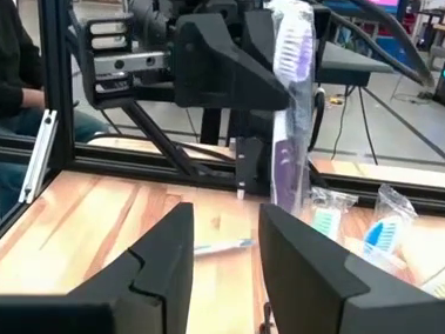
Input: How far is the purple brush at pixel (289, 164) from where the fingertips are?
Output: approximately 10.3cm
